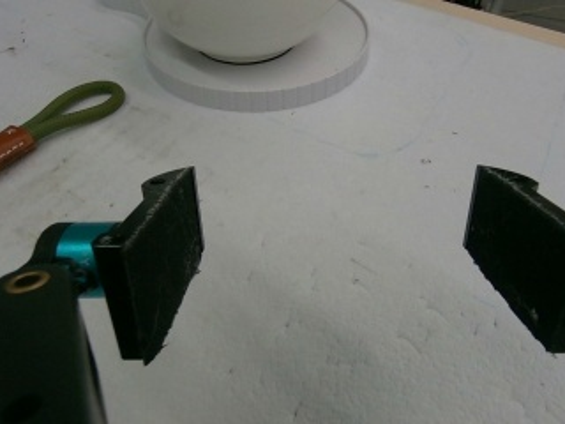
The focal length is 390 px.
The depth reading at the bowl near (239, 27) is 8.5 in.
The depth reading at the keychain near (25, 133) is 8.7 in.
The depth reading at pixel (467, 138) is 8.9 in.
